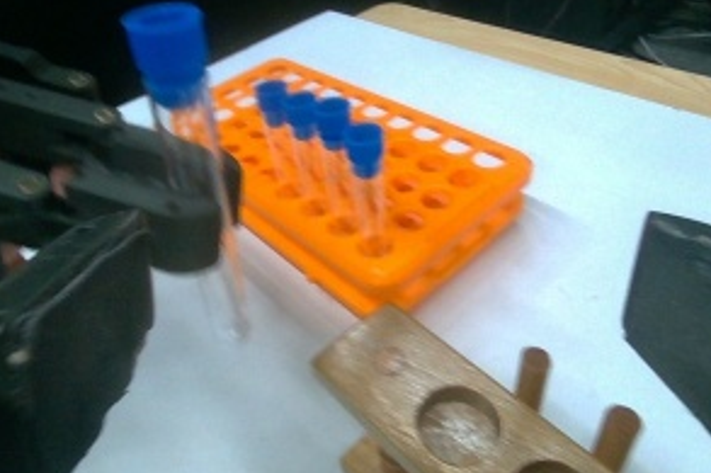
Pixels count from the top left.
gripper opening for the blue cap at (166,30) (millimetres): 15
